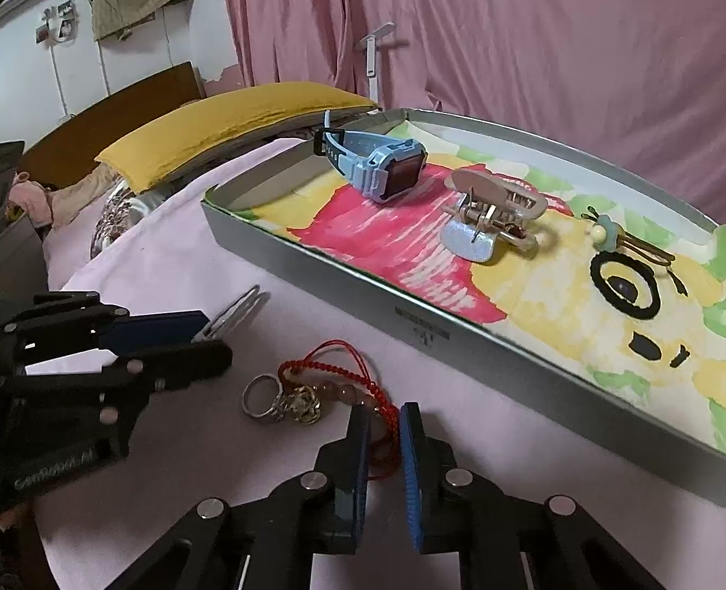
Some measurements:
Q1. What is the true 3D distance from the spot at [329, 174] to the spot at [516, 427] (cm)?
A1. 23.5 centimeters

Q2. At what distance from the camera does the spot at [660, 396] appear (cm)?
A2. 10.5 centimeters

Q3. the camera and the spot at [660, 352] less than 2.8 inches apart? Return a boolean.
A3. false

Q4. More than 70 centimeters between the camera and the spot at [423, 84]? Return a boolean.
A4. true

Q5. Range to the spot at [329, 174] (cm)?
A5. 27.0 centimeters

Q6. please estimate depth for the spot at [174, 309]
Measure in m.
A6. 0.181 meters

